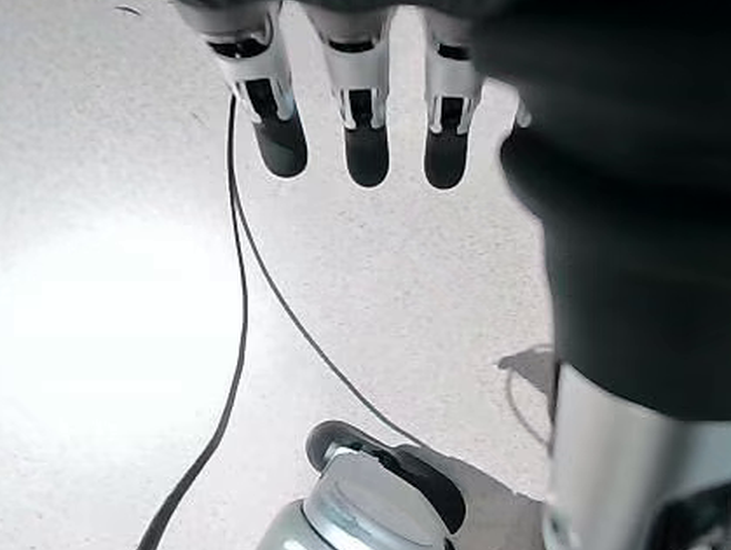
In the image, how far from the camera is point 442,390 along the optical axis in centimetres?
61.9

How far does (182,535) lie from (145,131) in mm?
462

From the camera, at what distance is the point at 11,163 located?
660mm

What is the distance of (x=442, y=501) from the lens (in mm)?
564

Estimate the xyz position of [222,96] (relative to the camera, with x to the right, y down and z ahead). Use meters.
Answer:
(-0.172, -0.214, 0.687)

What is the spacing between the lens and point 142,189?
2.151 ft

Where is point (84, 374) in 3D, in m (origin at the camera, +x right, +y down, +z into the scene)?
(-0.307, 0.111, 0.603)

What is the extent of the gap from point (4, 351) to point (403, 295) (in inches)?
17.55

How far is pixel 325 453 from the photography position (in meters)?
0.585

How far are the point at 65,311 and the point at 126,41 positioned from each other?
335mm

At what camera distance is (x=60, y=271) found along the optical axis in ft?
2.067

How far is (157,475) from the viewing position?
0.578 metres

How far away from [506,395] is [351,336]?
20.0 centimetres

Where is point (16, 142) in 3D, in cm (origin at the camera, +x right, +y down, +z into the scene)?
(-40.1, -15.0, 66.7)

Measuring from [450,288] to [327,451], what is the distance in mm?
243

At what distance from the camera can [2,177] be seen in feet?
2.153

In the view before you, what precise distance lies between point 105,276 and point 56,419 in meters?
0.164

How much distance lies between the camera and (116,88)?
68.5 cm
